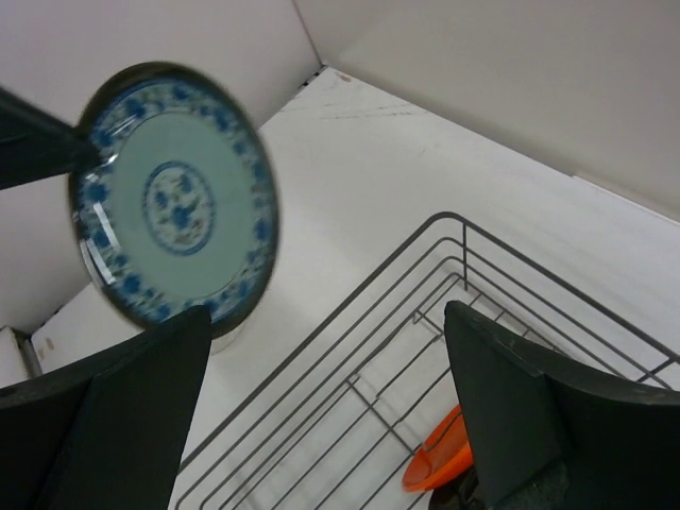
(1) How far does the camera sit from the point at (424, 288)?
(A) 114 mm
(B) 187 mm
(C) 501 mm
(D) 306 mm
Solution: C
(2) How far do you reckon the point at (638, 51) is from the point at (633, 279)?
(A) 219 mm
(B) 312 mm
Solution: A
(3) does the camera sit more than 1000 mm from the point at (274, 114)
(A) Yes
(B) No
Solution: B
(4) Tell me if the point at (307, 97) is beyond 500 mm from the camera.
(A) No
(B) Yes
Solution: B
(5) Is the point at (638, 51) more remote from the camera than the point at (120, 104)?
(A) No
(B) Yes
Solution: B
